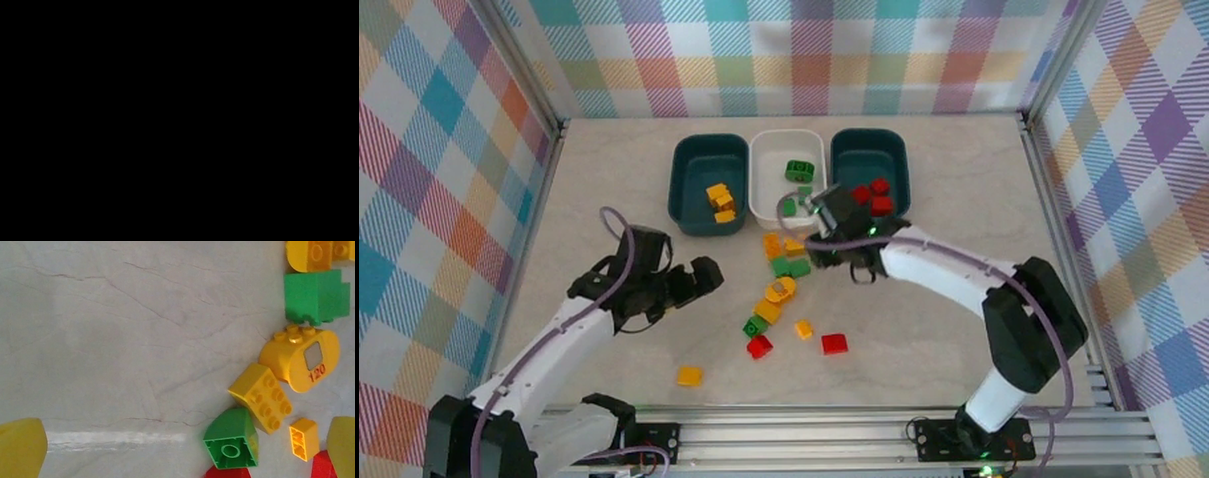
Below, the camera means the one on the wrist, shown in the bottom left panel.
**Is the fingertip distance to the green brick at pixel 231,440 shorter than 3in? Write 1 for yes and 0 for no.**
0

